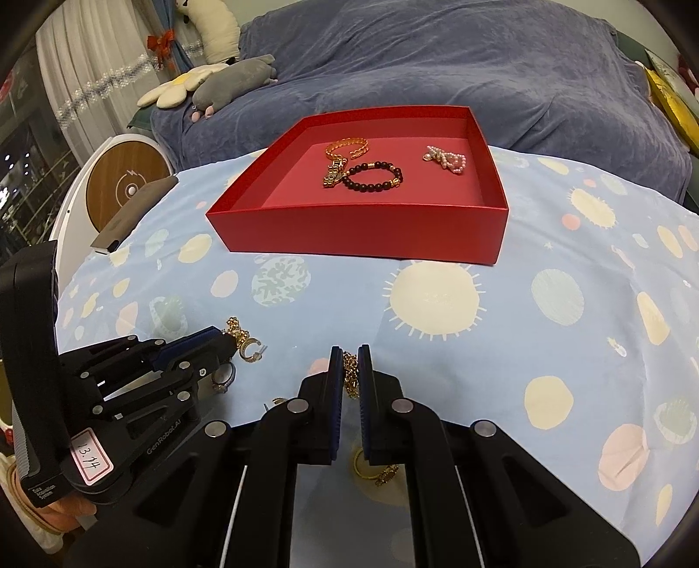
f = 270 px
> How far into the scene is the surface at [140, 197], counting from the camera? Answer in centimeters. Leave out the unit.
41.8
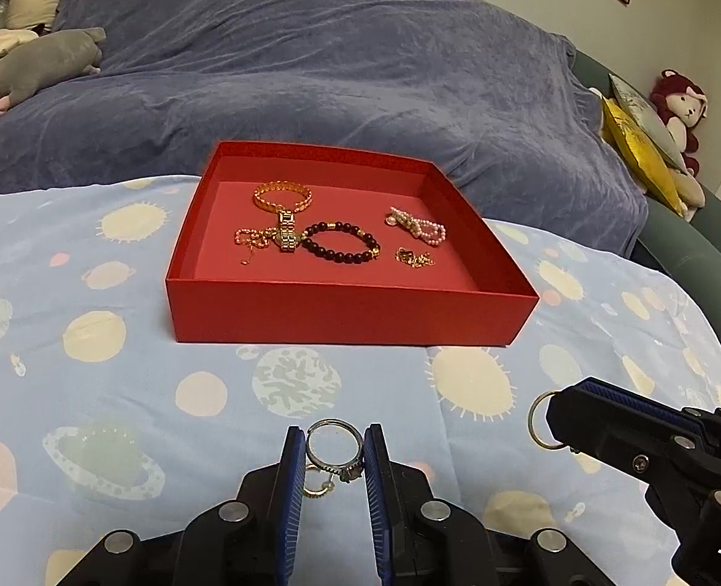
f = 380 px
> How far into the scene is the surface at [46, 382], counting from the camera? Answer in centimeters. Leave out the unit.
16.3
